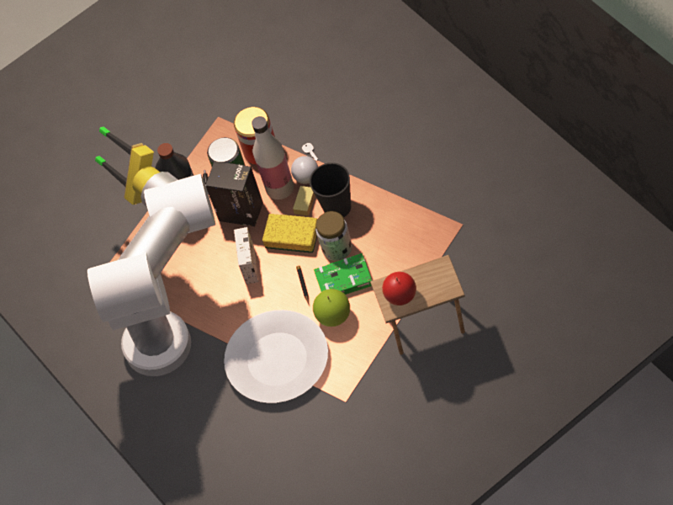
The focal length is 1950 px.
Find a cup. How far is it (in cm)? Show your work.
Pixel: (331, 188)
Edge pixels: (328, 162), (331, 210)
Apparent span = sqrt((331 - 328)^2 + (210 - 162)^2) = 48 px
Real span: about 9.6 cm
Depth = focal length * real span / apparent span = 1950 * 9.6 / 48 = 390.0 cm
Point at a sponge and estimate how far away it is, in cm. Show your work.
Pixel: (290, 233)
Edge pixels: (265, 230), (316, 235)
Apparent span = sqrt((316 - 265)^2 + (235 - 230)^2) = 51 px
Real span: about 10.5 cm
Depth = focal length * real span / apparent span = 1950 * 10.5 / 51 = 401.5 cm
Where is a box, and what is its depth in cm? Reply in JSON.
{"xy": [234, 194], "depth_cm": 385.7}
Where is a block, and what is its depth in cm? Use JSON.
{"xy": [304, 201], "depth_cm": 394.3}
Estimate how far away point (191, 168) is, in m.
3.895
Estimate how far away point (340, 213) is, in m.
3.908
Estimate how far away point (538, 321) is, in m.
3.740
